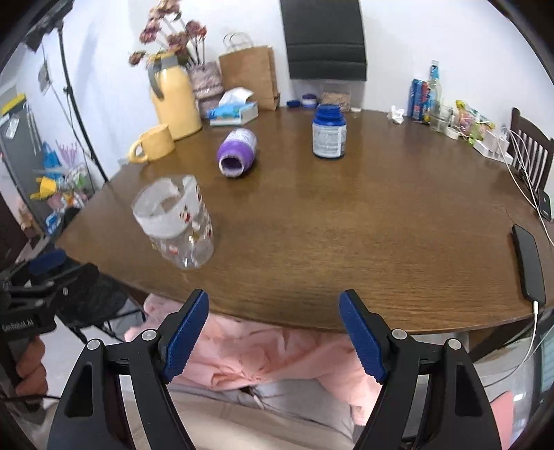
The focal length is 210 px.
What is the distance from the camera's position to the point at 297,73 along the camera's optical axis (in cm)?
54.2

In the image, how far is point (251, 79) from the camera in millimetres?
628

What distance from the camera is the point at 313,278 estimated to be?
0.207 metres

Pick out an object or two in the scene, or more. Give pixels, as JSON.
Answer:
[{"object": "phone", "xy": [528, 256]}]

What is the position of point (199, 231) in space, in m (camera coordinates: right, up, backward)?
(-0.074, 0.003, -0.202)

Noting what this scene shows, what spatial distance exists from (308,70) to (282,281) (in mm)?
654

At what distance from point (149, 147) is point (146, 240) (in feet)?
1.140

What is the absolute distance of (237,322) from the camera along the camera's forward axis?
22.9 cm

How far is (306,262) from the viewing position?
222mm

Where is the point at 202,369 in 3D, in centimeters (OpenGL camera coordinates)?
(-10.0, -18.8, -23.9)

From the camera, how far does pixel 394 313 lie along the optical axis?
0.546 feet

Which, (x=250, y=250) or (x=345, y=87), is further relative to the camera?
(x=345, y=87)

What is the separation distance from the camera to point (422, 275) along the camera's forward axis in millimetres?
188

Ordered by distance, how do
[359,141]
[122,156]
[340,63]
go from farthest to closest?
[122,156]
[340,63]
[359,141]

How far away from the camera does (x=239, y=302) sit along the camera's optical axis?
197 mm

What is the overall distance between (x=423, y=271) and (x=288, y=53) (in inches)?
27.42

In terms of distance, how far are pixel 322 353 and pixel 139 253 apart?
275mm

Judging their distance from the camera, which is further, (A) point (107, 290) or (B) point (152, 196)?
(A) point (107, 290)
